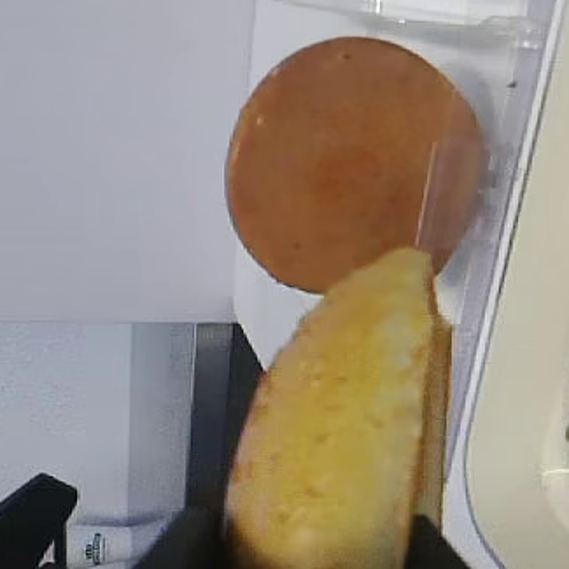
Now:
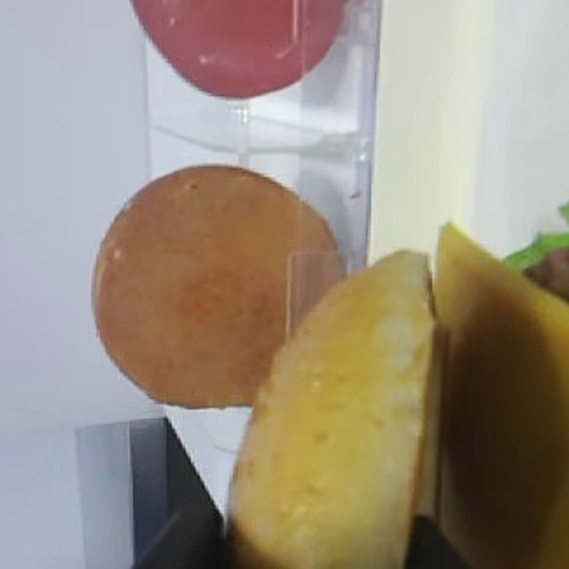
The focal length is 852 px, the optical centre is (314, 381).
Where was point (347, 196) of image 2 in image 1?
[503, 85]
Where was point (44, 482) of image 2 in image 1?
[96, 379]
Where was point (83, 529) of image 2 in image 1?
[129, 429]
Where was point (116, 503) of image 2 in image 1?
[173, 404]
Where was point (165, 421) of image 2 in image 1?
[235, 326]
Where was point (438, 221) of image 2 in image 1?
out of view
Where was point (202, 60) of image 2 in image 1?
out of view
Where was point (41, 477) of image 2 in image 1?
[94, 373]
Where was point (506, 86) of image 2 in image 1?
out of view
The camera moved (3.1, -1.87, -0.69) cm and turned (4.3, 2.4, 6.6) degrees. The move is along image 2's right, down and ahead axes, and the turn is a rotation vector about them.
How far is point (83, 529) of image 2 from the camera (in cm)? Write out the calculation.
In image 1: (129, 429)
Lens distortion: small
Without the rotation = (129, 429) rotated by (-4.3, -2.4, -6.6) degrees = (100, 518)
Disparity in x = 100 - 83 = 17 px
Pixels from centre = 100 - 314 = -214 px
Depth = (focal length * move right - pixels from centre * move ahead) / disparity = (852 * 3.1 - (-214) * (-0.69)) / 17 = (2641.2 - 147.66) / 17 = 2493.54 / 17 = 146.7 cm
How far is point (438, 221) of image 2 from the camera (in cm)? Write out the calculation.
In image 1: out of view, so can't triangulate
Depth ~ 25.9 cm
